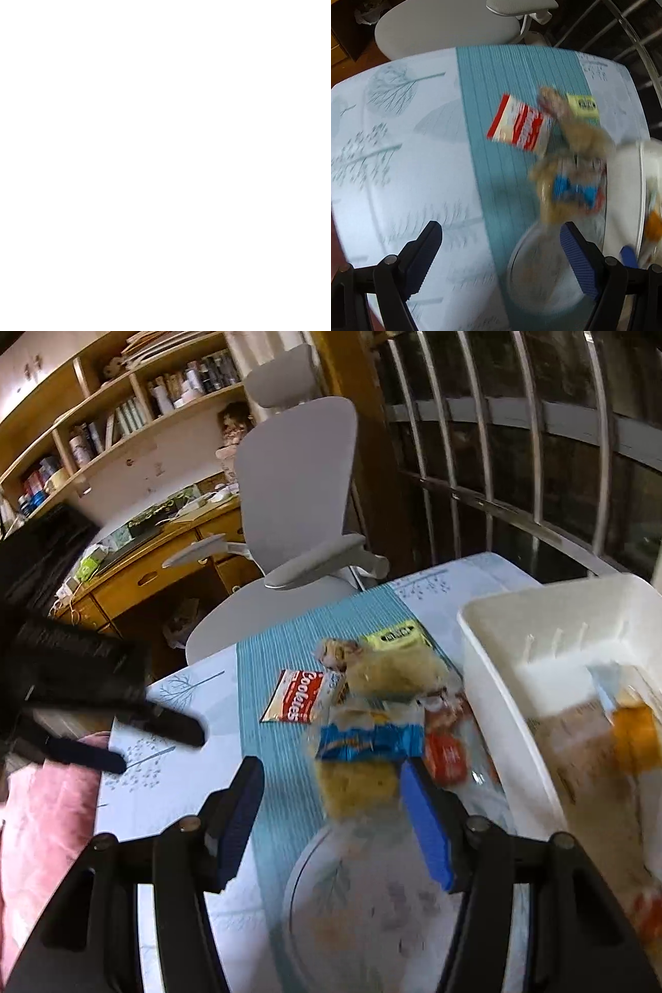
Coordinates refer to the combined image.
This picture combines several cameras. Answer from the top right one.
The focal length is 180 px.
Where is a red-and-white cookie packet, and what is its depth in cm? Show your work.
Pixel: (519, 126)
Edges: (495, 115), (548, 137)
Span in pixels = √((548 − 495)² + (137 − 115)²) = 57 px
Actual span ≈ 8.2 cm
Depth = focal length × actual span / span in pixels = 180 × 8.2 / 57 = 25.9 cm
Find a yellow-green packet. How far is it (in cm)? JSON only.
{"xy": [582, 106], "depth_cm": 25.6}
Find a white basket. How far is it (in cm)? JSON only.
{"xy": [623, 183], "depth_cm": 24.6}
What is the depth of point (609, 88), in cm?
29.8
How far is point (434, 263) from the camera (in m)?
0.214
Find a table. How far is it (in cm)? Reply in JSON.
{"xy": [389, 160], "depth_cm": 20.5}
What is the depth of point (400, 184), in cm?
20.8
